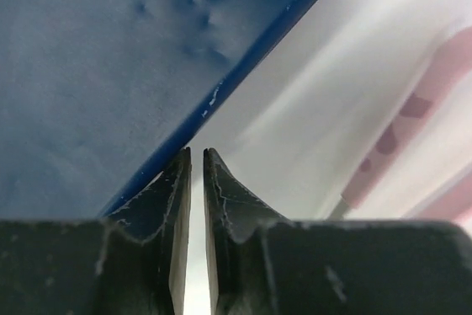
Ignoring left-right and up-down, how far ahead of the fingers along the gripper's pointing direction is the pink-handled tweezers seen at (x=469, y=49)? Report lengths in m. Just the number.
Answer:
0.04
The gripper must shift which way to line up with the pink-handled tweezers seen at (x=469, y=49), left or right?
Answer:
right
